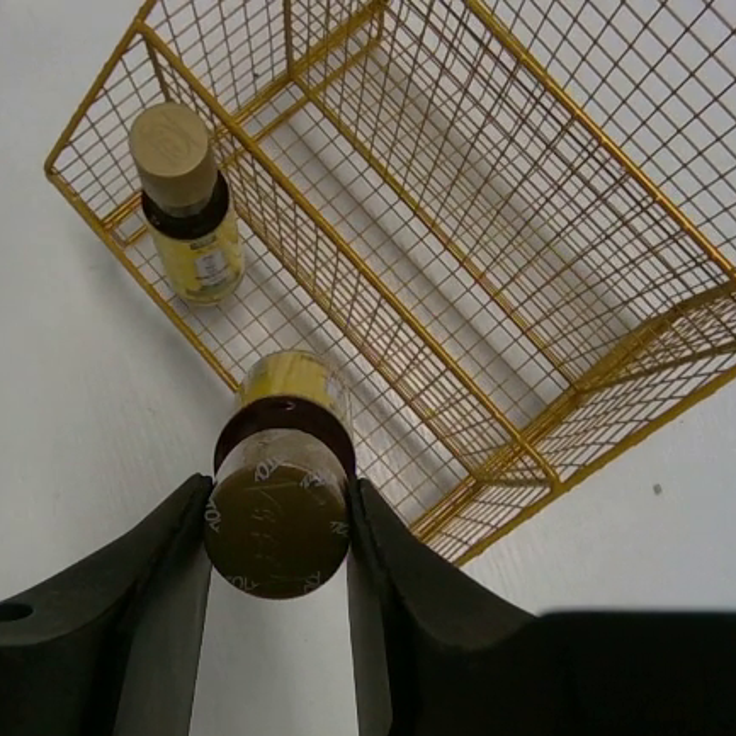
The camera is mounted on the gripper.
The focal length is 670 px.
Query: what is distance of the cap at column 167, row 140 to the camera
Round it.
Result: About 23cm.
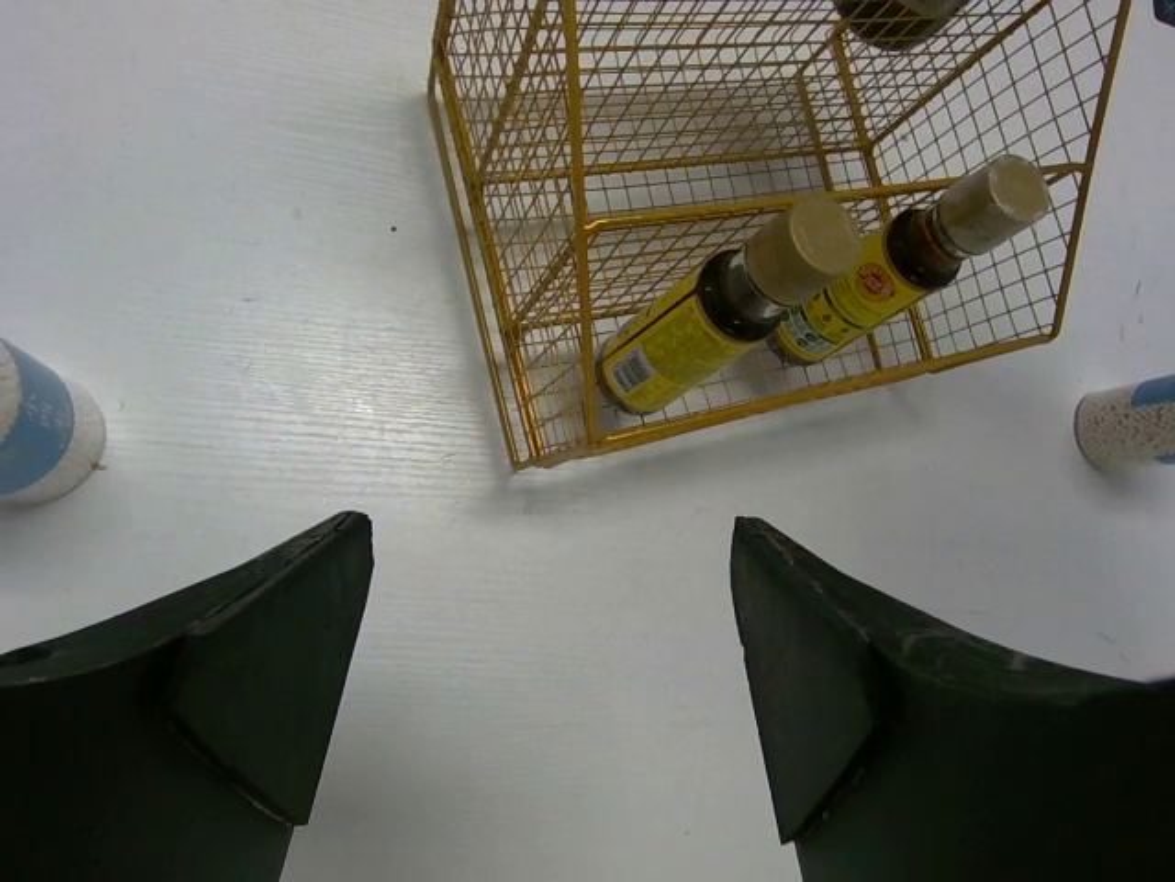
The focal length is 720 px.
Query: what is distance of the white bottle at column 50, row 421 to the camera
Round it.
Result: About 27cm.
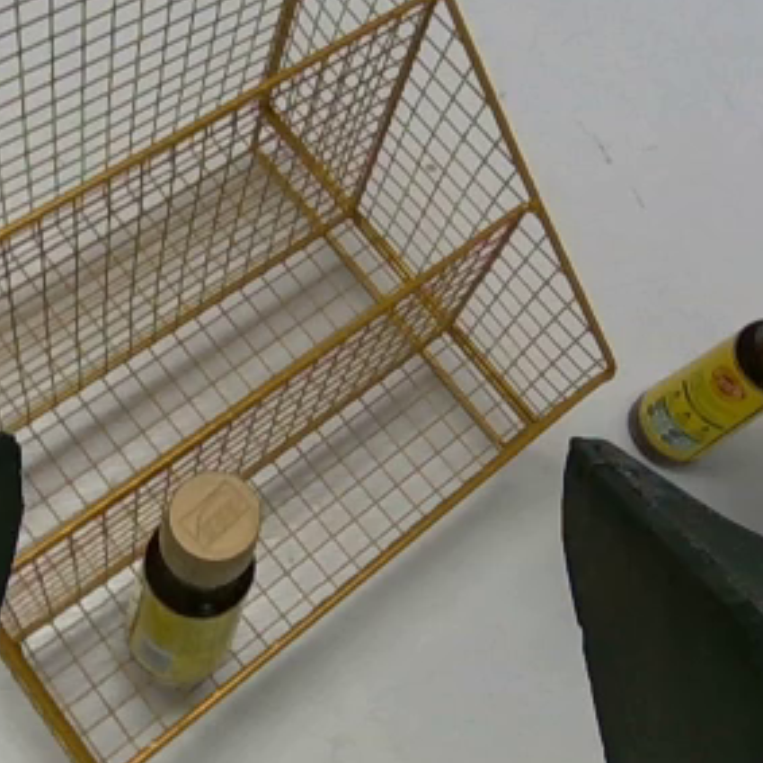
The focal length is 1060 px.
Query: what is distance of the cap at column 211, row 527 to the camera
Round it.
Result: About 31cm.
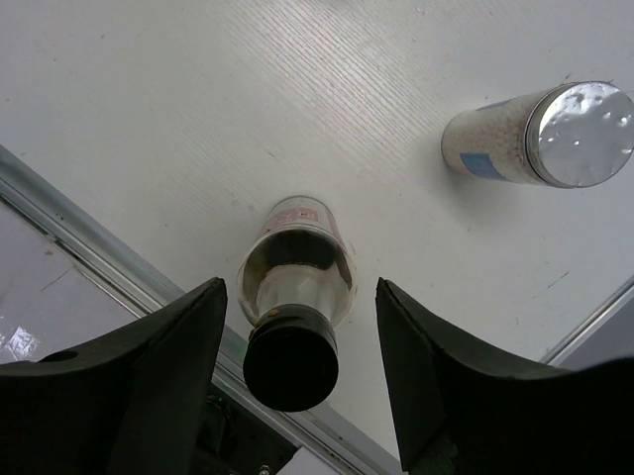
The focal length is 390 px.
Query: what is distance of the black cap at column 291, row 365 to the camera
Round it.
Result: About 12cm.
